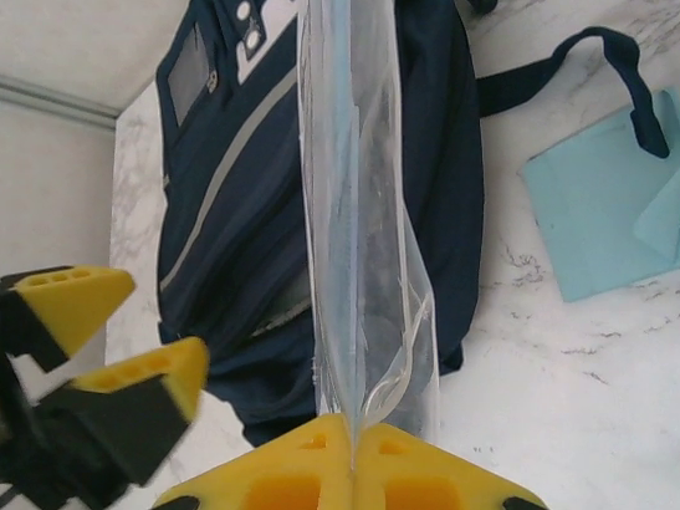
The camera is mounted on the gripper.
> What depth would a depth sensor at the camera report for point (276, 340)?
about 30.4 centimeters
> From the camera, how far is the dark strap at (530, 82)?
about 26.8 centimeters
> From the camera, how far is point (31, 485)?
about 21.5 centimeters
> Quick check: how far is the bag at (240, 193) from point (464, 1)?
about 18.6 centimeters
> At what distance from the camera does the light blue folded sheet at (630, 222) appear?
about 22.2 centimeters
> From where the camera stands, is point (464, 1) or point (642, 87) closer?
point (642, 87)
